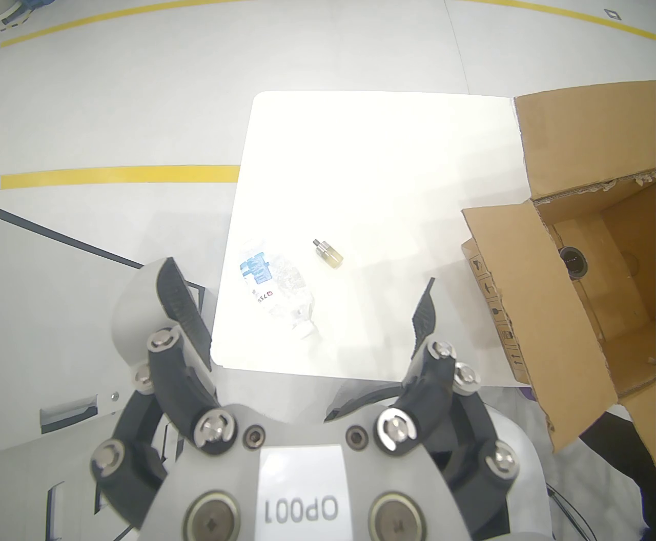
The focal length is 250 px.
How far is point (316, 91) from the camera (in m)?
0.542
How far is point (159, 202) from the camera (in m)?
1.183
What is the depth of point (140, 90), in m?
1.382
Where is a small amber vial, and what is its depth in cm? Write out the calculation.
Position in the image: (328, 253)
Opposite edges: (313, 241), (340, 265)
Size in the image = √((340 − 313)² + (265 − 241)²) = 36 px
Physical size ≈ 6.4 cm
Depth = focal length × physical size / size in the image = 250 × 6.4 / 36 = 44.4 cm
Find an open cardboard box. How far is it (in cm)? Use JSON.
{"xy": [558, 286], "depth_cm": 24.3}
